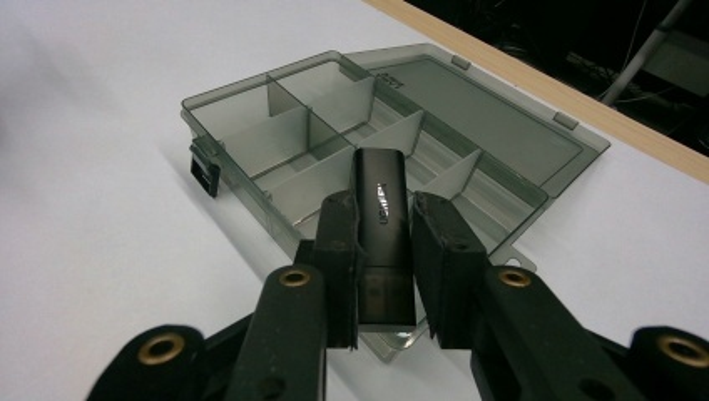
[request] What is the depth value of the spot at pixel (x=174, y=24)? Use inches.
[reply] 14.8 inches
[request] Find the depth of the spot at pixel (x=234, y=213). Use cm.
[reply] 22.8 centimeters
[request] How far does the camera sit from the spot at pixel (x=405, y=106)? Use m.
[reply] 0.263 meters
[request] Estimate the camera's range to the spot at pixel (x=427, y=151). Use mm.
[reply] 269 millimeters
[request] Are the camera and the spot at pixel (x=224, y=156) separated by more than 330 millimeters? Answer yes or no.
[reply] no
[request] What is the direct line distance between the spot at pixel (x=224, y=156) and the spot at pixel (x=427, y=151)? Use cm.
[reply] 14.3 centimeters
